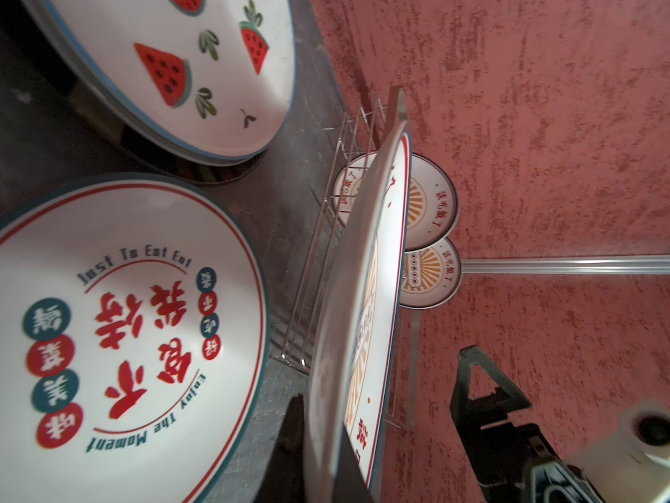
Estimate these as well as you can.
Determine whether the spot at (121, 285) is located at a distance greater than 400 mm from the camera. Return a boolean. False
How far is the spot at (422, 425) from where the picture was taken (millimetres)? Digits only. 798
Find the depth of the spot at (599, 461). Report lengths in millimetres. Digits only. 221
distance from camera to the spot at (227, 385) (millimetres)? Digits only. 214
